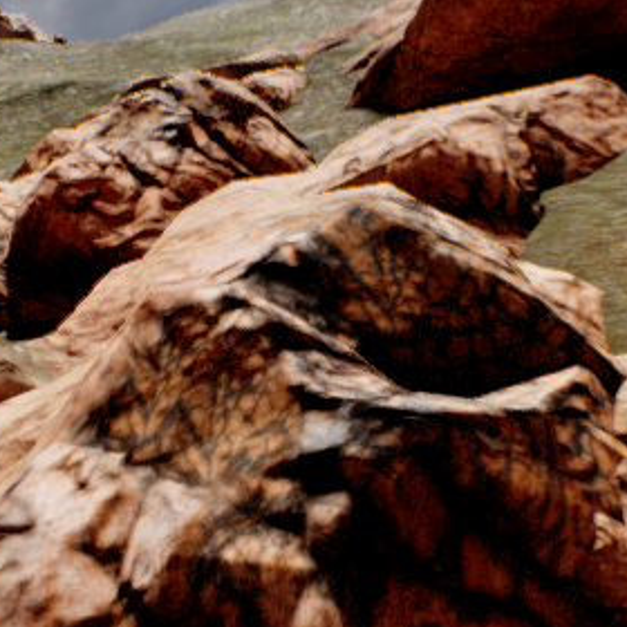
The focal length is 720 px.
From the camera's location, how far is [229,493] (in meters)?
9.02

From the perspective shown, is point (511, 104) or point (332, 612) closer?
point (332, 612)

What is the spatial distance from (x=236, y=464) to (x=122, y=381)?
103 inches

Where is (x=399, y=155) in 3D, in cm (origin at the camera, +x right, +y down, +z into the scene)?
(263, -505, 2488)

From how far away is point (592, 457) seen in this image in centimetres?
1087

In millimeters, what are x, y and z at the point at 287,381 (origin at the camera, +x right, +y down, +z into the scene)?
(-400, 969, 9860)

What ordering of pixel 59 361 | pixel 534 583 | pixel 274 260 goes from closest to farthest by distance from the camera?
pixel 534 583
pixel 274 260
pixel 59 361

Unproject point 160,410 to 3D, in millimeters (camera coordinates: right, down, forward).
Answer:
(-2251, 1425, 10081)

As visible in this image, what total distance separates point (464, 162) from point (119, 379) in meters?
16.9

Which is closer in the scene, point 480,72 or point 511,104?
point 511,104

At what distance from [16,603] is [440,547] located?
5.16 m

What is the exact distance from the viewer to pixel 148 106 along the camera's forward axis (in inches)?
1302

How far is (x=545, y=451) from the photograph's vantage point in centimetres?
1030

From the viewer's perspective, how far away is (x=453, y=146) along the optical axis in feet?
81.8

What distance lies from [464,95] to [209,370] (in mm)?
34265

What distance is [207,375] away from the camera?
10.1m

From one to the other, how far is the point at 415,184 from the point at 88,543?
18476mm

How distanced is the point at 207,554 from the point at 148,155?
82.4 feet

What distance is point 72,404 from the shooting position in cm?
1145

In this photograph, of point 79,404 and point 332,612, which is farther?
point 79,404

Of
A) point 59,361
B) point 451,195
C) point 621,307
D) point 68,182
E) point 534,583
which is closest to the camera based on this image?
point 534,583

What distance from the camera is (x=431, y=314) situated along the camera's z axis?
12.2 m

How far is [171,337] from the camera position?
35.6ft
